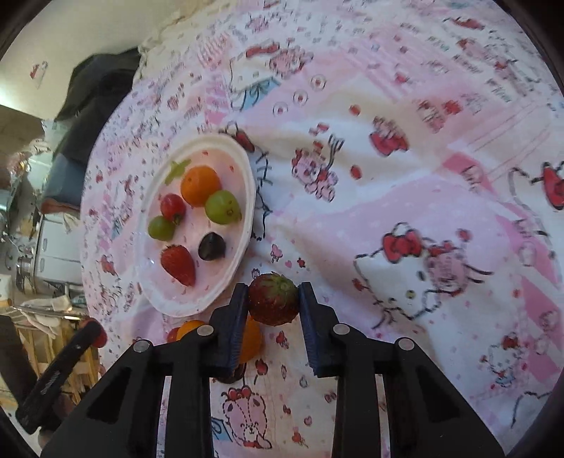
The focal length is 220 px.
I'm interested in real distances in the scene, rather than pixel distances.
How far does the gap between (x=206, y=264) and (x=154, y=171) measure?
0.18 m

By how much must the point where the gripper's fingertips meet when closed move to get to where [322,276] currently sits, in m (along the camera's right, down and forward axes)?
(0.031, -0.010, 0.006)

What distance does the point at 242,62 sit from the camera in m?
0.23

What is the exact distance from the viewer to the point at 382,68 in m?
0.12

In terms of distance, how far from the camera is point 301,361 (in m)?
0.13

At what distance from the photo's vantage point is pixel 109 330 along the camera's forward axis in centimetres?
25.9

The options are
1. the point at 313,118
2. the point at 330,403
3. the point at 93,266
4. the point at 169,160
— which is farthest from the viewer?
the point at 93,266

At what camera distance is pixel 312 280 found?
0.14m

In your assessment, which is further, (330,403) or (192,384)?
(330,403)

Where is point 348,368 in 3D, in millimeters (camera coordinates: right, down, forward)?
(24, 42, 55)

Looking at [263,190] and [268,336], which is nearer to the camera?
[268,336]

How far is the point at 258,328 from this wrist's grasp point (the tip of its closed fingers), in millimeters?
44

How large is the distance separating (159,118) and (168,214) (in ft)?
0.82

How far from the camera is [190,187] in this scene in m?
0.20

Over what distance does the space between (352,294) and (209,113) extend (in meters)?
0.23

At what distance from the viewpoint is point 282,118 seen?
170 millimetres

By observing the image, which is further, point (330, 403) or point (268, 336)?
point (268, 336)

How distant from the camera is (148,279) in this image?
22.8 cm

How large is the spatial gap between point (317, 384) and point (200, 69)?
47.5cm

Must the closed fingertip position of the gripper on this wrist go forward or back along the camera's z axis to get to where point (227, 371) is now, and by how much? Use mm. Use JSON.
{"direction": "back", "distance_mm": 67}

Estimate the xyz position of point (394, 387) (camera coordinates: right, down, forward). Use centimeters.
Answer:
(4.1, 5.2, 5.1)

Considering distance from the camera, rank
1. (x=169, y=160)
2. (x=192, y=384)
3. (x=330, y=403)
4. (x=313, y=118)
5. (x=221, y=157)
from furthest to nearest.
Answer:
(x=169, y=160) → (x=221, y=157) → (x=313, y=118) → (x=330, y=403) → (x=192, y=384)

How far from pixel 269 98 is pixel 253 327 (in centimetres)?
20.5

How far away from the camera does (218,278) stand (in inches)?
7.42

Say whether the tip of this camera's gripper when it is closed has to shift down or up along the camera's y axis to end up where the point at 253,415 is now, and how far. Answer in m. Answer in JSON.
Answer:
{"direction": "down", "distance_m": 0.111}

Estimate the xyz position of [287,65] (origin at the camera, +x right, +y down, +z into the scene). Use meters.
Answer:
(0.015, -0.178, 0.179)

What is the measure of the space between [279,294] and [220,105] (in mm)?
218
